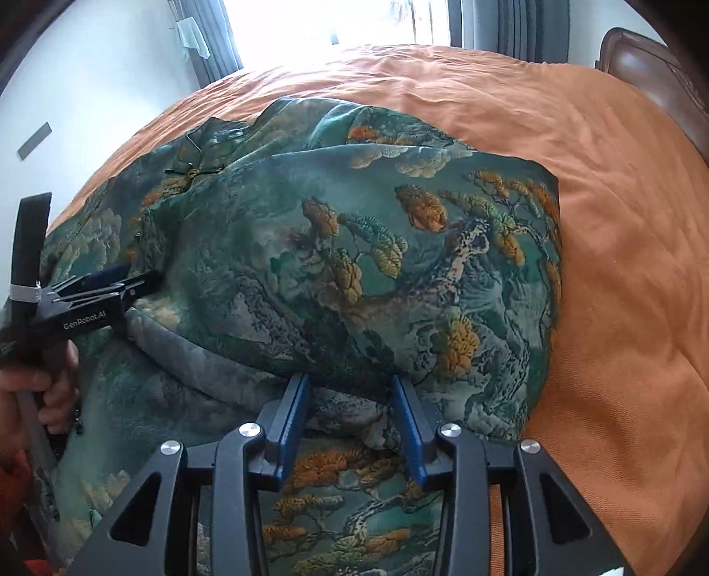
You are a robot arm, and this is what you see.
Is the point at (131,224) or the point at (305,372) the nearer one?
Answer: point at (305,372)
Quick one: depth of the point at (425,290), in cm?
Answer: 10.3
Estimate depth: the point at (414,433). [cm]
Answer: 7.3
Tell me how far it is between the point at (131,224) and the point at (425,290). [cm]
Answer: 31.5
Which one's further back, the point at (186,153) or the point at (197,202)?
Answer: point at (186,153)
